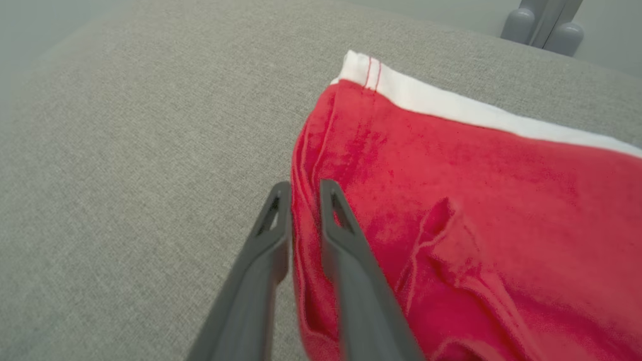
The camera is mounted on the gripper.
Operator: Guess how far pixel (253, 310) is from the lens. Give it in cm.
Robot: 6.4cm
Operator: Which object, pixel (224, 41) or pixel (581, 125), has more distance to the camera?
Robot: Pixel (224, 41)
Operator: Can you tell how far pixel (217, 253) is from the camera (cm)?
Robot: 18.0cm
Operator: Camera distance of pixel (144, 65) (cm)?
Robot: 29.6cm
